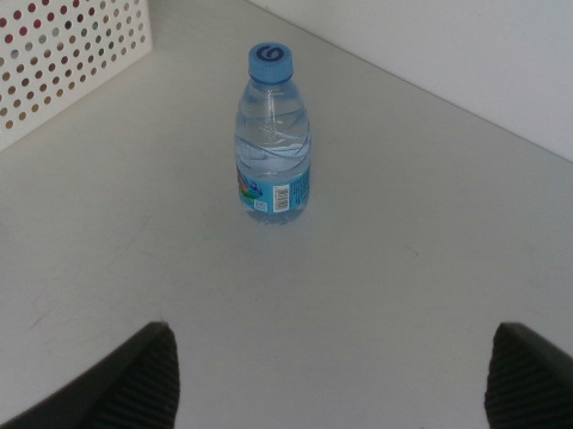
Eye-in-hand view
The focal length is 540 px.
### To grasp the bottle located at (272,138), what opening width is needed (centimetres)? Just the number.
5.8

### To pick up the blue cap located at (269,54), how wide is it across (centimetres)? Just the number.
3.0

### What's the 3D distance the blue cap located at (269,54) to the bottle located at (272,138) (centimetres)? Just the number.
6.1

